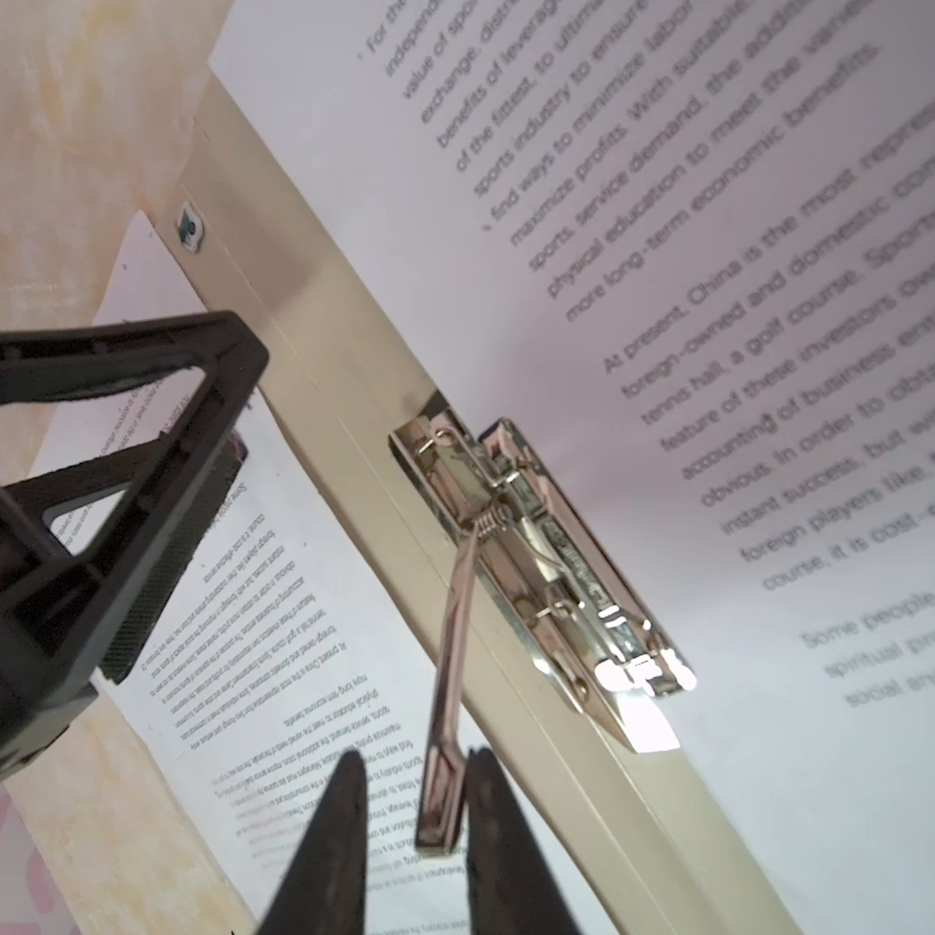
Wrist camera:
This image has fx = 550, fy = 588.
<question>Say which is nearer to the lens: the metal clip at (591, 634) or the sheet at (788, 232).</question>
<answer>the sheet</answer>
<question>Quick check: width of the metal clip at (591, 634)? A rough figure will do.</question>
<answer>approx. 3cm</answer>
